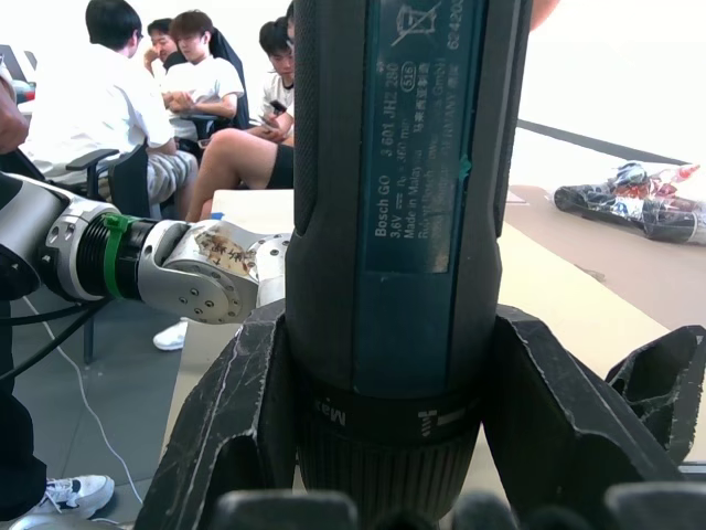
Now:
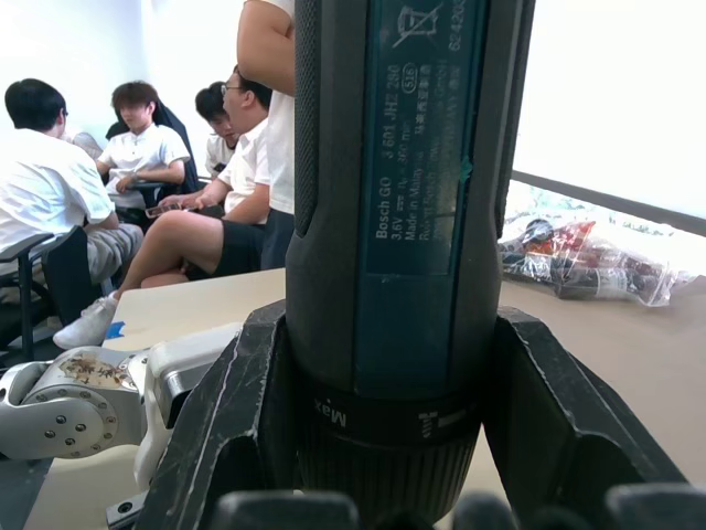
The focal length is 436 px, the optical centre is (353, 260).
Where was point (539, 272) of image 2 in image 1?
[631, 212]
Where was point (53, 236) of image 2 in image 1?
[118, 153]
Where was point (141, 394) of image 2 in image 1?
hidden
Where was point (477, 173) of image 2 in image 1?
on the gripper
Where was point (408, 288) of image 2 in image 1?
moved
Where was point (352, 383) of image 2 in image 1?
on the gripper
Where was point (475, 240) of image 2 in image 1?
on the gripper
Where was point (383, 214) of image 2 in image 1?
moved
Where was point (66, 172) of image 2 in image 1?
[132, 93]
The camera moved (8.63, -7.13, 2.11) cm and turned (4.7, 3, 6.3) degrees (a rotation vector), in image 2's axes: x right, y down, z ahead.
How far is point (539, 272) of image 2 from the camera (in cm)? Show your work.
Same point in image 1: (631, 212)
Lens distortion: small
Corrected for the turn = (631, 212) rotated by (-4.7, -3, -6.3) degrees = (593, 221)
Shift in x = 593 - 539 = 54 px
Pixels from centre = 593 - 353 = 240 px
Depth = (focal length · move right - pixels from centre · move ahead) / shift = (436 · 8.63 - 240 · 2.11) / 54 = (3762.68 - 506.4) / 54 = 3256.28 / 54 = 60.3 cm
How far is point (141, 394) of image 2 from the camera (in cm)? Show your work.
Same point in image 1: hidden, so can't triangulate
Estimated depth ≈ 27.0 cm
